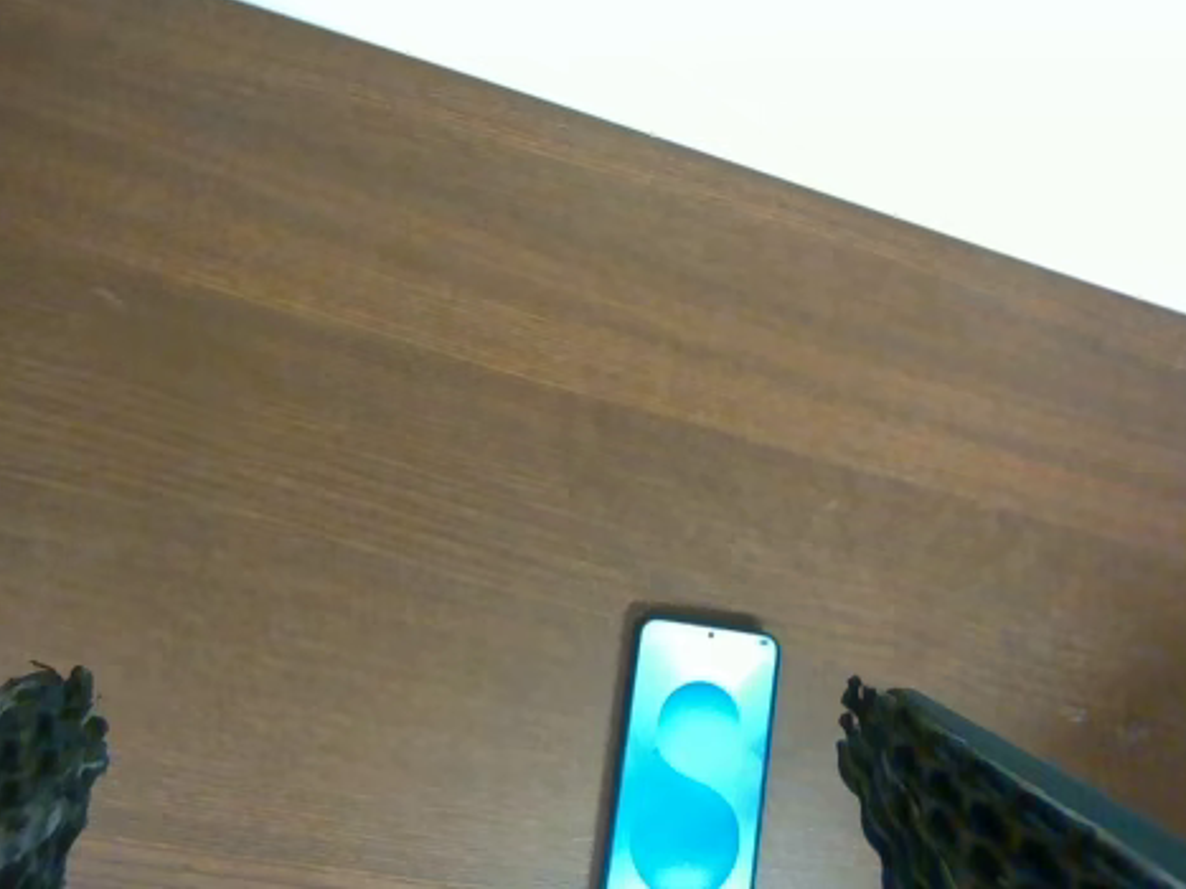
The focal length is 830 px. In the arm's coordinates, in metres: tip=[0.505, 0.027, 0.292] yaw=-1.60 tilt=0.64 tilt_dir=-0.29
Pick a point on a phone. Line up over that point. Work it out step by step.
Phone: pixel (704, 671)
Where the gripper would land: (362, 602)
Offset right in the picture ≈ 0.170 m
Offset up in the picture ≈ -0.033 m
Picture right, in the arm's axes = (cos(yaw), sin(yaw)) = (cos(-1.60), sin(-1.60)) = (-0.029, -1.000)
Picture up, in the arm's axes = (-sin(yaw), cos(yaw)) = (1.000, -0.029)
Move = offset right · picture right + offset up · picture up = 0.170 · (-0.029, -1.000) + (-0.033) · (1.000, -0.029) = (-0.038, -0.169) m
Target = tip + move = (0.505, 0.027) + (-0.038, -0.169) = (0.467, -0.142) m
Length of the move = √((-0.038)² + (-0.169)²) = 0.173 m
Lined up before moving (within 0.02 m)? 0.173 ≥ 0.02, so no
